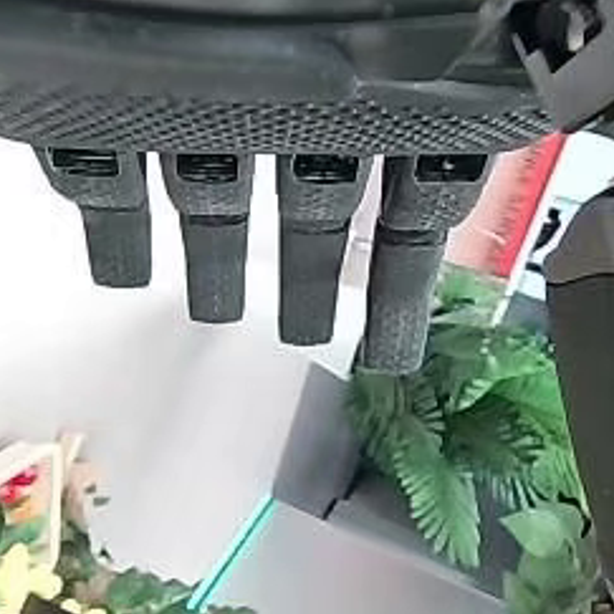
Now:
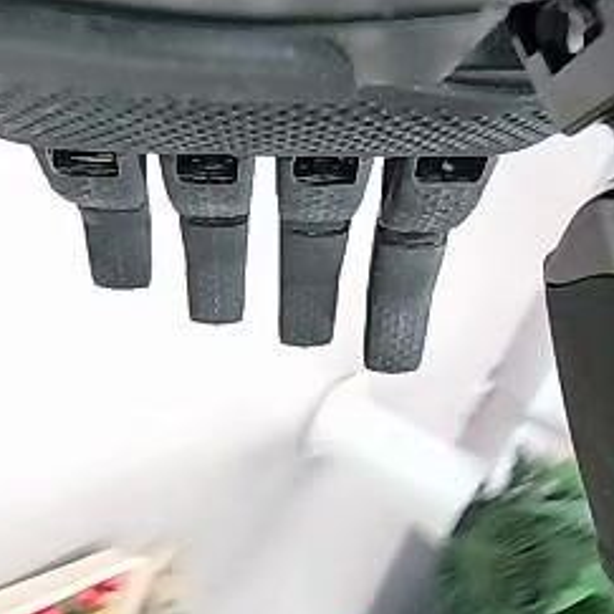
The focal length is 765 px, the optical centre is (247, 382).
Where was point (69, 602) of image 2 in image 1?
out of view
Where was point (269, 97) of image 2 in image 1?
on the gripper
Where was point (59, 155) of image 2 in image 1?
on the gripper
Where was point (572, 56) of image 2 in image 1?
on the gripper
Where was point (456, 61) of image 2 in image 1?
on the gripper
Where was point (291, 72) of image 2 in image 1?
on the gripper
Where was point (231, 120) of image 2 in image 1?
on the gripper
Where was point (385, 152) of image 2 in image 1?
on the gripper
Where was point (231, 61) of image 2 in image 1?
on the gripper
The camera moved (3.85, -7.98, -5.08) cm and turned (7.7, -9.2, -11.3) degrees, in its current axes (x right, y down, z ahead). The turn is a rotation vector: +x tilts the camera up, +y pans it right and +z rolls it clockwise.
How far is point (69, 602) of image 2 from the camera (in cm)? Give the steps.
In image 1: out of view, so can't triangulate
Depth ≈ 111.8 cm
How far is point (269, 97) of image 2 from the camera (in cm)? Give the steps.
In image 1: it moves with the camera, so can't triangulate
Depth ≈ 6.6 cm
